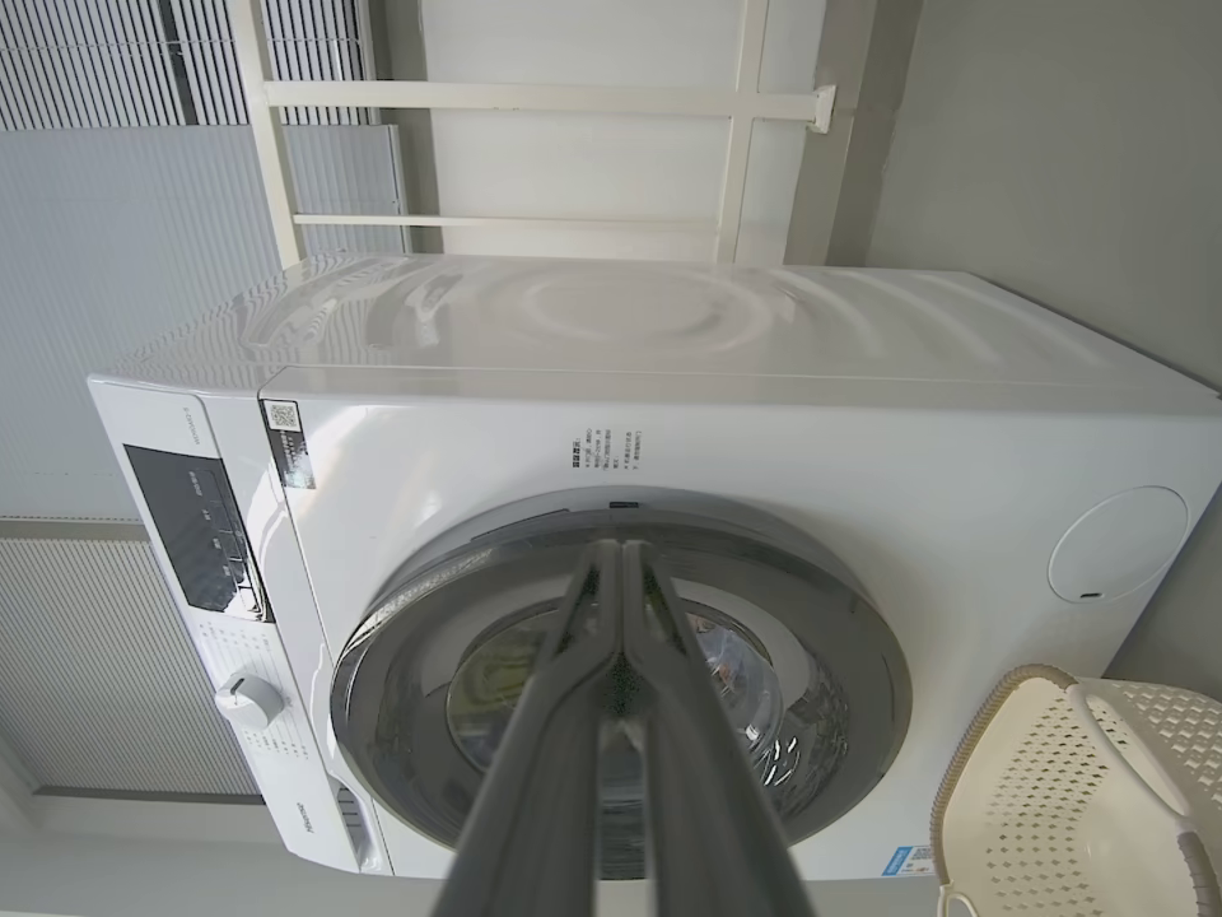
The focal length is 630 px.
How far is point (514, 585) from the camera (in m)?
0.44
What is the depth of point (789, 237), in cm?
112.4
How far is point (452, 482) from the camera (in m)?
0.43
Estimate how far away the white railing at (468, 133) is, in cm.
102.9
